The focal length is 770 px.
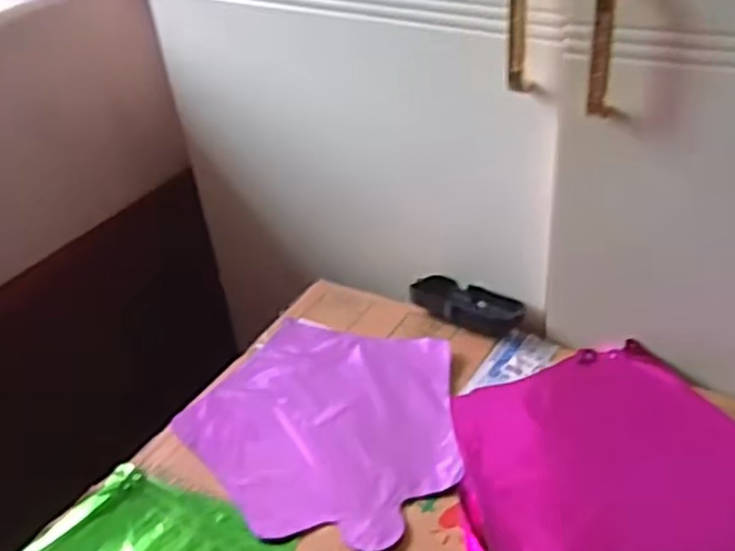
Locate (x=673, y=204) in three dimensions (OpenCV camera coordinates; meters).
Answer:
(0.260, -0.060, 0.653)

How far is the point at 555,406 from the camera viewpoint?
63.6cm

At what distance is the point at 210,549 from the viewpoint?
1.799 ft

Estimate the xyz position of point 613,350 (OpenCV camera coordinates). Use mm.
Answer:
(221, 68, 685)

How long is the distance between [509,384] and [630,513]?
0.166 meters

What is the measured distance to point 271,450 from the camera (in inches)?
24.32

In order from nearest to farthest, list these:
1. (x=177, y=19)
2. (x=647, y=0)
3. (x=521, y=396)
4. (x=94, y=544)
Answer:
(x=647, y=0)
(x=94, y=544)
(x=521, y=396)
(x=177, y=19)

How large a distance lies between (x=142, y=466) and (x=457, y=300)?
336 mm

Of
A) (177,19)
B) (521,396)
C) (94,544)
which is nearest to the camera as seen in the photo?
(94,544)

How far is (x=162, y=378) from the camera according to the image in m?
1.104

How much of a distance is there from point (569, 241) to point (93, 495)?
0.454m

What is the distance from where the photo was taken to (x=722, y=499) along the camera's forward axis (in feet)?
1.787

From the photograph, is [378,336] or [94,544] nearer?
[94,544]

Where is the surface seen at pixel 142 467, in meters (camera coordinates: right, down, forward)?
(-0.183, 0.156, 0.620)

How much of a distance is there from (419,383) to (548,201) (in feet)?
0.638

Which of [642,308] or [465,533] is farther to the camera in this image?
[642,308]

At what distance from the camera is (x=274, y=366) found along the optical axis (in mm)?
711

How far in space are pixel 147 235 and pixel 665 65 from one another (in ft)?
2.380

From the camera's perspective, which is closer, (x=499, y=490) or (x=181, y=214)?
(x=499, y=490)

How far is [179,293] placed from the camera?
1076mm

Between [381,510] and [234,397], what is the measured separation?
0.603 feet

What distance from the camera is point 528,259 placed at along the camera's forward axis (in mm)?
730

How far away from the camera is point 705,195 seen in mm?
641
